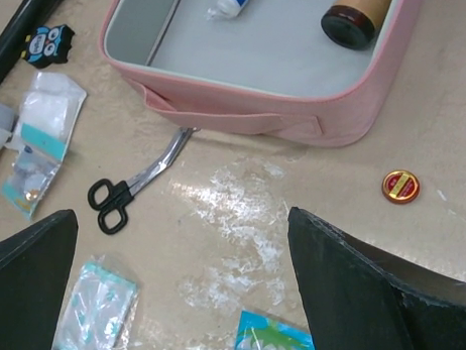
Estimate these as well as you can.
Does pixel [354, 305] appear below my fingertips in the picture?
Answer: Yep.
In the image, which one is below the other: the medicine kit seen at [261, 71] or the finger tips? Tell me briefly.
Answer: The finger tips appear below the medicine kit seen at [261, 71] in the image.
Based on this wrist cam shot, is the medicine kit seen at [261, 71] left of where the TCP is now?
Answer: Nope.
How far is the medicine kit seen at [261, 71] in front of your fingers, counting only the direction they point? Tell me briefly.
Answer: 23.7 cm in the pointing direction.
